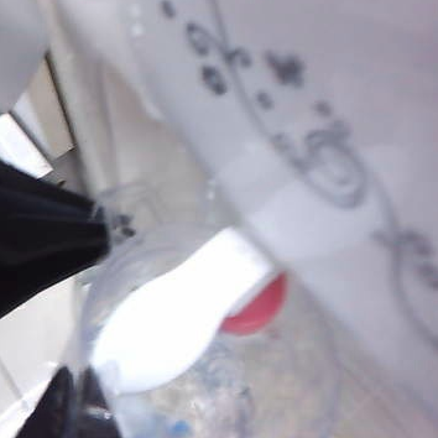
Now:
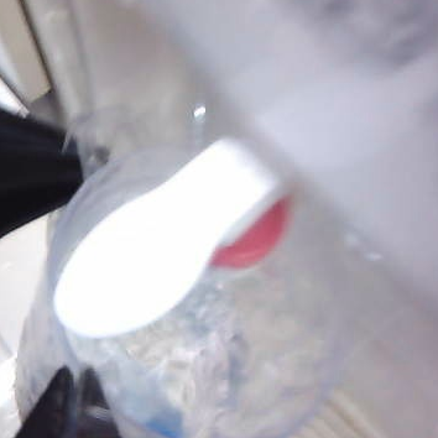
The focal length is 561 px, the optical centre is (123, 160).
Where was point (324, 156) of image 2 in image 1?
[300, 256]
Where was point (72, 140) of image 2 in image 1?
[99, 210]
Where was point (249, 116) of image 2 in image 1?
[245, 218]
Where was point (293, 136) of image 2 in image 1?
[278, 238]
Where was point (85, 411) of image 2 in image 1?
on the gripper
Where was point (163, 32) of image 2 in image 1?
[180, 147]
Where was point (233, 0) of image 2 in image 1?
[231, 142]
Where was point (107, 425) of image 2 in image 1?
on the gripper
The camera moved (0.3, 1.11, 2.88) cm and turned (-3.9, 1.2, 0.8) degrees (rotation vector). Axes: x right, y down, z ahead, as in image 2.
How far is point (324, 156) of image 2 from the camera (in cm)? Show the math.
Same point in image 1: (300, 256)
Lens distortion: small
Corrected for the turn = (300, 256) rotated by (3.9, -1.2, -0.8) degrees = (287, 214)
Shift in y = 214 - 156 = 58 px
Pixels from centre = 214 - 160 = 54 px
Depth = (focal length × move down - pixels from centre × move ahead) / shift = (561 × 1.11 - 54 × 2.88) / 58 = (622.71 - 155.52) / 58 = 467.19 / 58 = 8.1 cm
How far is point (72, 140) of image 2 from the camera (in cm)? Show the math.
Same point in image 1: (99, 210)
Lens distortion: small
Corrected for the turn = (99, 210) rotated by (3.9, -1.2, -0.8) degrees = (88, 172)
Shift in y = 172 - 140 = 32 px
Pixels from centre = 172 - 160 = 12 px
Depth = (focal length × move down - pixels from centre × move ahead) / shift = (561 × 1.11 - 12 × 2.88) / 32 = (622.71 - 34.56) / 32 = 588.15 / 32 = 18.4 cm
